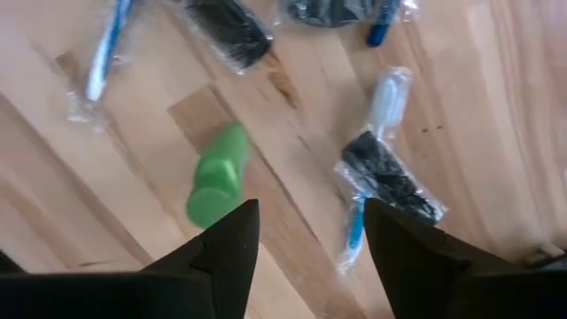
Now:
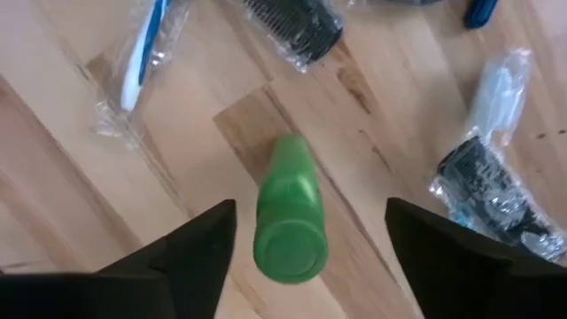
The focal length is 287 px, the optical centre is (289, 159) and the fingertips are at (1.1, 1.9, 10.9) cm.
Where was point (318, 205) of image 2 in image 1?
[236, 180]
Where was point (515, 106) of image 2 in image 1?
[397, 109]
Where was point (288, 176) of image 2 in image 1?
[216, 158]
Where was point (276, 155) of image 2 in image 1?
[214, 141]
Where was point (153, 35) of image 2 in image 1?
[114, 41]
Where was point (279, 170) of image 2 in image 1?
[211, 153]
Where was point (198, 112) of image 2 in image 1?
[155, 103]
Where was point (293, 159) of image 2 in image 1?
[224, 145]
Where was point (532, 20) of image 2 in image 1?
[416, 43]
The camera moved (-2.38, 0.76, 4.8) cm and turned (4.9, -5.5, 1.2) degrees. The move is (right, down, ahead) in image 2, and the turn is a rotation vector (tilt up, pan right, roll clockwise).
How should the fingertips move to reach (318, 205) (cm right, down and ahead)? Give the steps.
Same point in image 1: (236, 180)
Lens distortion: small
Without the rotation = (236, 180) rotated by (-4.9, 5.5, -1.2) degrees = (264, 205)
Parallax in x = 264 - 318 = -54 px
Pixels from centre = 264 - 289 = -25 px
Depth = (focal length * move right - pixels from centre * move ahead) / parallax = (287 * (-2.38) - (-25) * 4.8) / (-54) = (-683.06 - (-120)) / (-54) = -563.06 / (-54) = 10.4 cm
Right of the camera = (x - centre x) * depth / focal length = (318 - 289) * 10.4 / 287 = 1.1 cm
Down from the camera = (y - centre y) * depth / focal length = (205 - 159) * 10.4 / 287 = 1.7 cm
From the fingertips = (right, down, depth) - fingertips = (1.1, 1.7, 10.4) - (1.1, 1.9, 10.9) = (0.0, -0.2, -0.5) cm
Would the fingertips close on that exact spot? yes
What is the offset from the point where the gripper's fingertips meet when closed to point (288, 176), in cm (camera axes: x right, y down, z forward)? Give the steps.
Same point in image 1: (216, 158)
Lens distortion: small
Without the rotation = (216, 158) rotated by (-4.9, 5.5, -1.2) degrees = (245, 184)
Parallax in x = 245 - 288 = -43 px
Pixels from centre = 245 - 289 = -44 px
Depth = (focal length * move right - pixels from centre * move ahead) / parallax = (287 * (-2.38) - (-44) * 4.8) / (-43) = (-683.06 - (-211.2)) / (-43) = -471.86 / (-43) = 11.0 cm
Right of the camera = (x - centre x) * depth / focal length = (288 - 289) * 11.0 / 287 = 0.0 cm
Down from the camera = (y - centre y) * depth / focal length = (176 - 159) * 11.0 / 287 = 0.7 cm
From the fingertips = (right, down, depth) - fingertips = (0.0, 0.7, 11.0) - (1.1, 1.9, 10.9) = (-1.1, -1.2, 0.1) cm
Would the fingertips close on that exact spot? maybe
